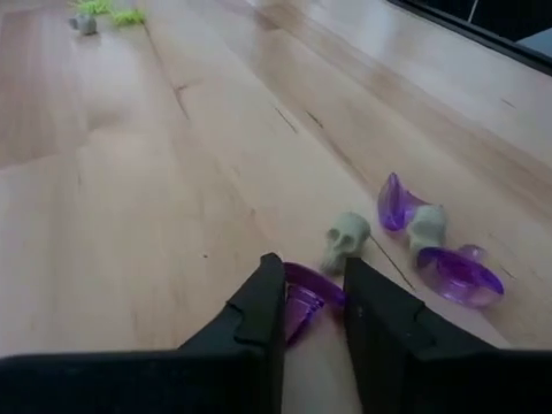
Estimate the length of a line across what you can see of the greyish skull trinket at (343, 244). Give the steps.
Physical size ~ 1.2 cm
Opposite edges: (326, 237), (361, 252)
Size in pixels = sqrt((361 - 326)**2 + (252 - 237)**2) = 38 px
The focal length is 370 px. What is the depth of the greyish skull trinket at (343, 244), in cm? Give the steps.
Depth = focal length * physical size / size in pixels = 370 * 1.2 / 38 = 11.7 cm
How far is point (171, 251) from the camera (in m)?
0.121
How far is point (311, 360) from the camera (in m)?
0.096
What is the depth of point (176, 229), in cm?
12.7
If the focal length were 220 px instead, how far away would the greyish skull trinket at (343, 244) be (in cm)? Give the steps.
Depth = focal length * physical size / size in pixels = 220 * 1.2 / 38 = 6.9 cm
